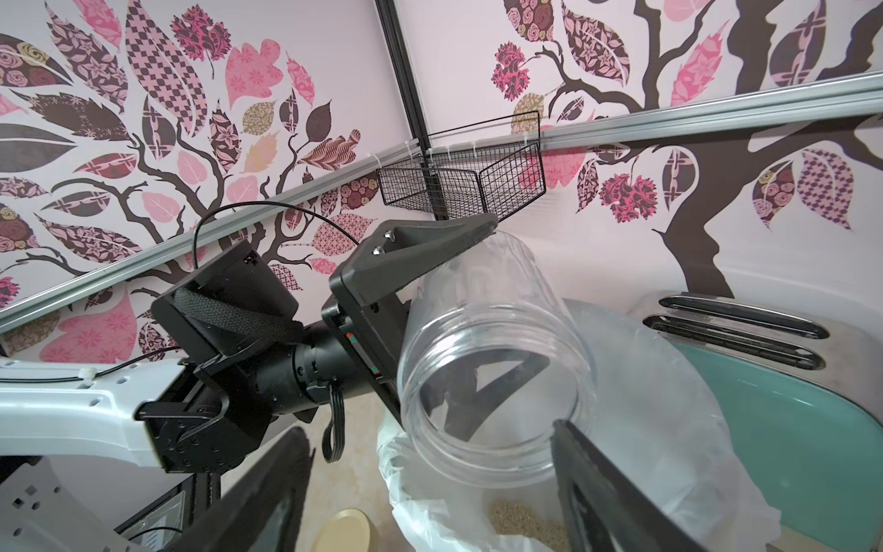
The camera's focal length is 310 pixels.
The side offset from the fingertips to the beige lid near (347, 531) works out to 10.4 centimeters to the left.
Ignoring sideways offset, the beige lid near (347, 531) is ahead of the fingertips along the tool axis by 14.1 centimeters.
